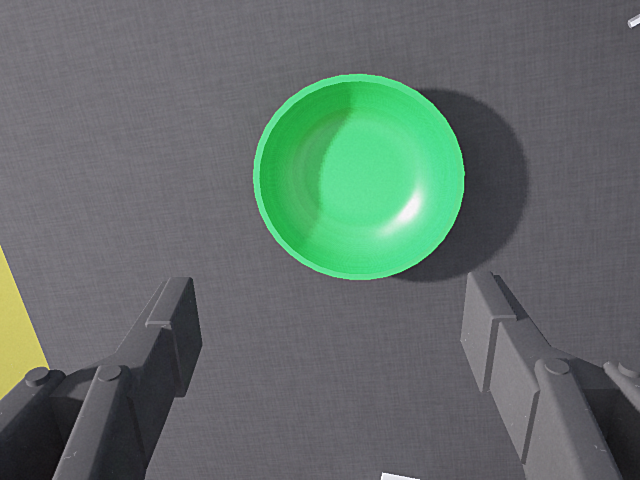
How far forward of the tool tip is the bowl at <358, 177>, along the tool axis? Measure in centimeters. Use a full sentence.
To be level with the bowl, the gripper must still advance 12.8 centimeters.
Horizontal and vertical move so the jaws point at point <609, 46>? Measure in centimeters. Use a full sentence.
To point right at point <609, 46>, I need to shift 12.6 centimeters to the right and 5.9 centimeters up.
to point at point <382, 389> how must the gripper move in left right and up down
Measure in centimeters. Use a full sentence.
Depth aside, aligning with point <382, 389> needs a move of 3.4 centimeters to the right and 13.5 centimeters down.
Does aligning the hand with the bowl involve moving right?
yes
